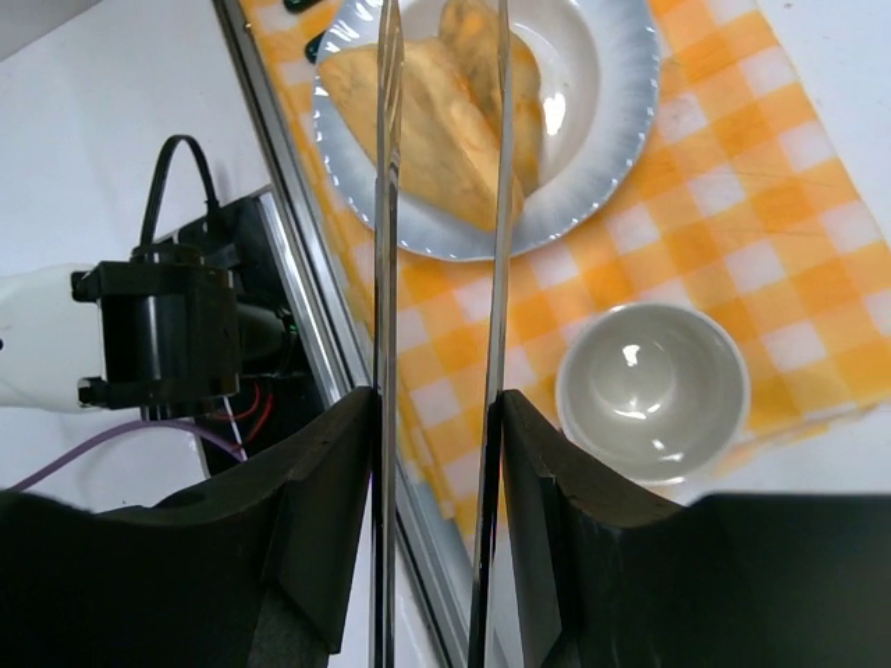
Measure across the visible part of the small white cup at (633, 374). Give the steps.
Actual size: about 7.7 cm
Opposite edges: (578, 337), (729, 440)
Size in pixels = sqrt((729 - 578)^2 + (440 - 337)^2) = 183 px
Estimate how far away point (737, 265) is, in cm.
31.1
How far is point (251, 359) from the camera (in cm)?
34.3
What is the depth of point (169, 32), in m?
0.41
